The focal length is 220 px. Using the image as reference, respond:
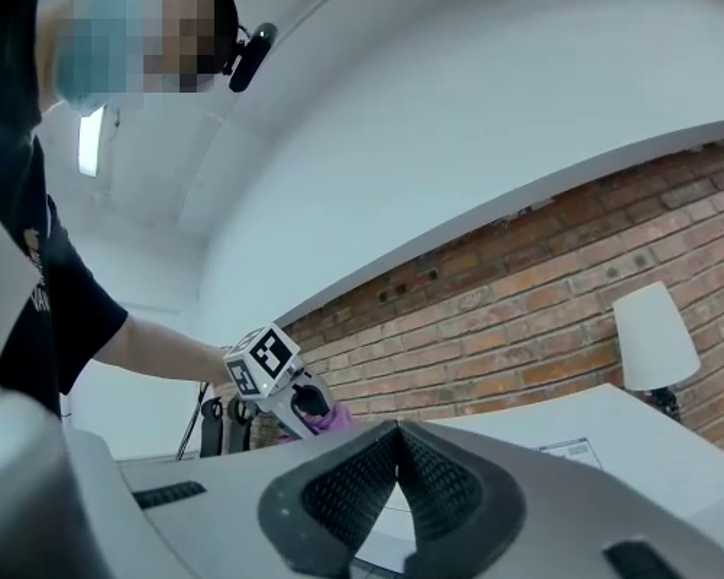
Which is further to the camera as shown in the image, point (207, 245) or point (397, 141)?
point (207, 245)

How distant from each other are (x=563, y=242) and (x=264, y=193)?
1637 millimetres

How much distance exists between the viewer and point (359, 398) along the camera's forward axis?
0.725 meters

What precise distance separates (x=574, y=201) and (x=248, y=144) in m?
2.191

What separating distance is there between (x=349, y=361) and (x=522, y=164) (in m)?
0.807

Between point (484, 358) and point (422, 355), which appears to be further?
point (422, 355)

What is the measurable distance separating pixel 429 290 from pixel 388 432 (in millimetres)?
589

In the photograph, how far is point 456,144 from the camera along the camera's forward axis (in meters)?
0.524

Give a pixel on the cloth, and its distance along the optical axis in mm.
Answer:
(336,420), 284 mm

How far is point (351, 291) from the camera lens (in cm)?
86.1

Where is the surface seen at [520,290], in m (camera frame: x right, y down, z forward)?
(0.397, -0.006, 0.466)

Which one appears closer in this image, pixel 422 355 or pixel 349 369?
pixel 422 355

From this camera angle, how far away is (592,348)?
0.318 metres

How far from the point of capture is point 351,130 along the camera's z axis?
35.39 inches

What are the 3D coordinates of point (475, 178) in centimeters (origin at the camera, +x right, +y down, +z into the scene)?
(26.8, -27.9, 46.7)

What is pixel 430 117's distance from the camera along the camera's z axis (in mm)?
609

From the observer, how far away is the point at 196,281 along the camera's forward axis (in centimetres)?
236.7

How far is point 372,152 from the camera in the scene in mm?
750

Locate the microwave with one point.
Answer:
[563, 442]
